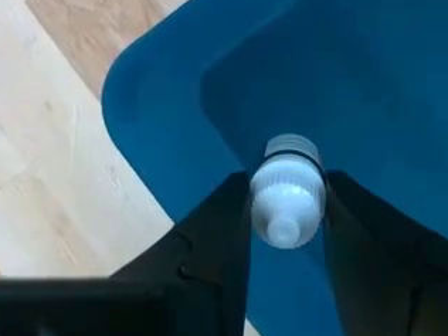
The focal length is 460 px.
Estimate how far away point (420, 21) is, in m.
0.18
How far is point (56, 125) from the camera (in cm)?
20.2
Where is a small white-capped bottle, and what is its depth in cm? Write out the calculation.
Location: (288, 180)
Opposite edges: (251, 192), (325, 192)
Size in pixels = 325 - 251 = 74 px
Actual size ≈ 1.6 cm
Depth = focal length · actual size / size in pixels = 460 · 1.6 / 74 = 9.9 cm
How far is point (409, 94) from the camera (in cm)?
18.6
